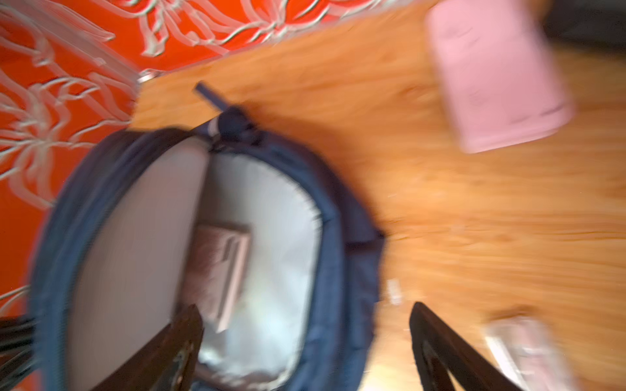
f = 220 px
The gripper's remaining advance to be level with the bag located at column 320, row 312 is 3.3 in.
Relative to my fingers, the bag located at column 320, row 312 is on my right.
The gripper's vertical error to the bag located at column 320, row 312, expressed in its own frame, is 4.7 in down.
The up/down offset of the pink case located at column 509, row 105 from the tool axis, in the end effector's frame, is 2.2 in up.
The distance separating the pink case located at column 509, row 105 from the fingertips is 11.9 in.
